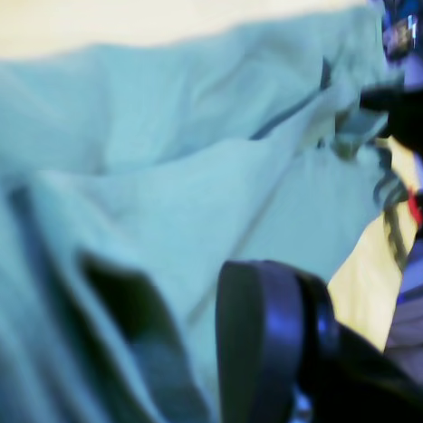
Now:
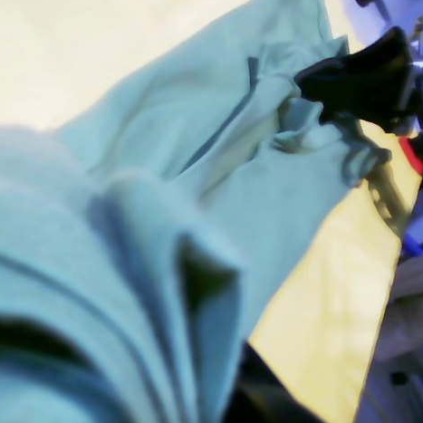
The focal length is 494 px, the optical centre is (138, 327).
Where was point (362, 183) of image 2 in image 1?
[382, 214]
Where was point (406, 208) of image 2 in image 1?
[405, 252]
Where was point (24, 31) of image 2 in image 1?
out of view
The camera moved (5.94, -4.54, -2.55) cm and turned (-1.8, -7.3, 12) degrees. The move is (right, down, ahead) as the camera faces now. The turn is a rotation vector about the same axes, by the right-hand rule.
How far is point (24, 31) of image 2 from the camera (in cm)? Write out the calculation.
Match in image 1: out of view, so can't triangulate
Depth ≈ 24.6 cm
